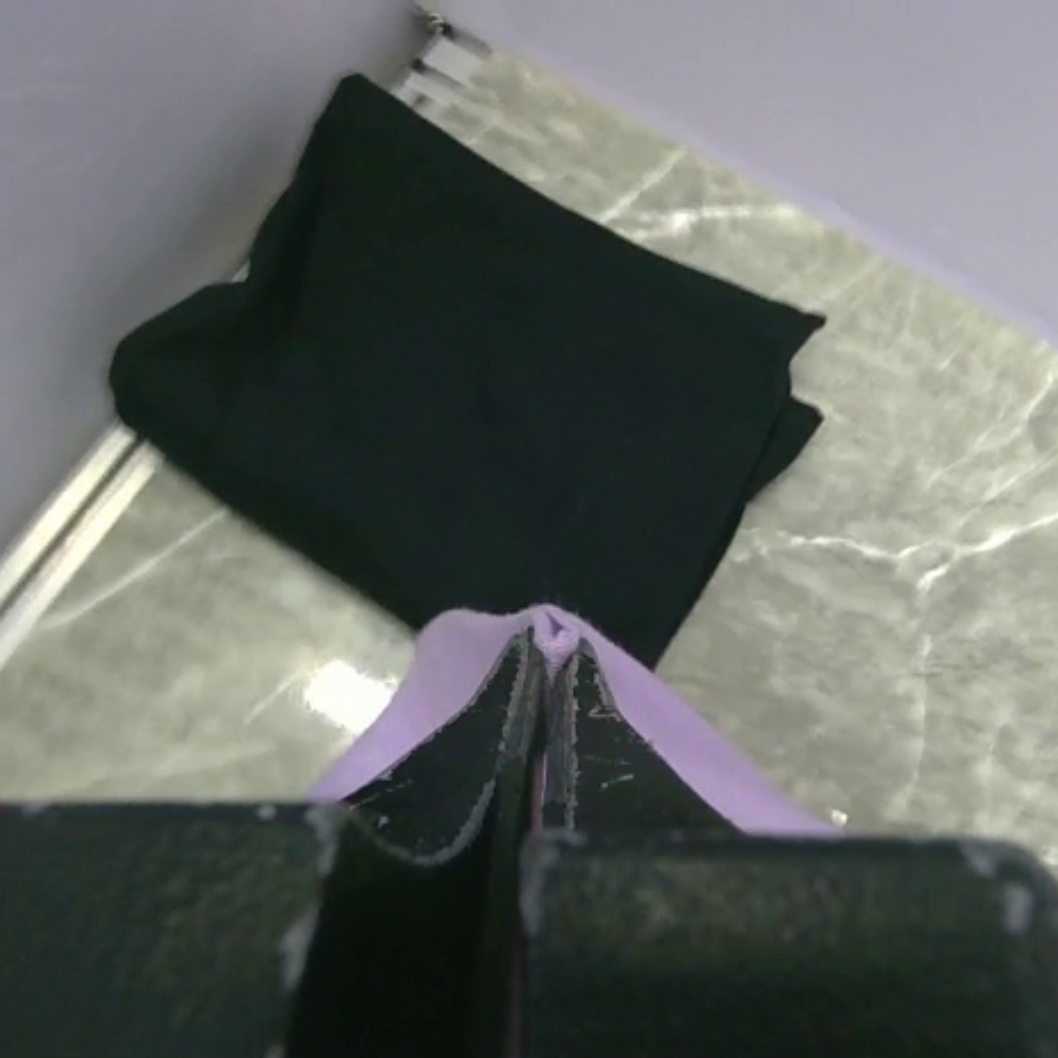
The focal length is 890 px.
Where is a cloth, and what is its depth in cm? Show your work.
Pixel: (467, 397)
Endpoints: (258, 238), (726, 544)
Apparent span = sqrt((726 - 258)^2 + (544 - 238)^2) = 559 px
Real span ≈ 23.5 cm
Distance = focal length * real span / apparent span = 890 * 23.5 / 559 = 37.4 cm
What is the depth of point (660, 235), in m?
0.45
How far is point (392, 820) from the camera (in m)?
0.07
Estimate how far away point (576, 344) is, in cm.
38.5
